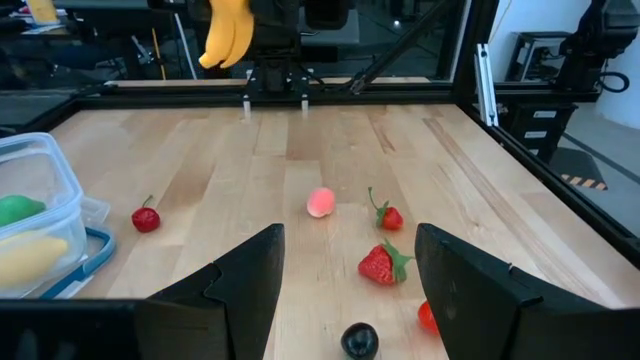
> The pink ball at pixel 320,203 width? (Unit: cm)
3
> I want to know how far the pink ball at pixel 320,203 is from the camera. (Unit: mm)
341
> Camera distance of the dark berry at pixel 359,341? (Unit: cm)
21
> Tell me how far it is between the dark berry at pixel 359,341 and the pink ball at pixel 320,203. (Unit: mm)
154
